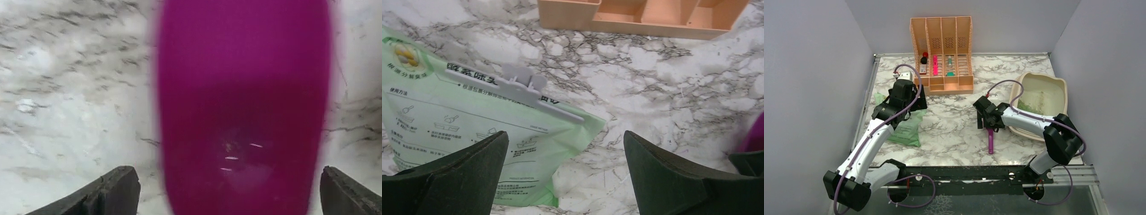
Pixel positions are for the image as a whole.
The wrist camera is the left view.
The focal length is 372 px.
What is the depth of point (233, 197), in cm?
16.7
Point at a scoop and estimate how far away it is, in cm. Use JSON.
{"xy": [244, 93], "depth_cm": 15.6}
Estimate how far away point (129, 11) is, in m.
0.147
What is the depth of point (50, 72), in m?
0.153
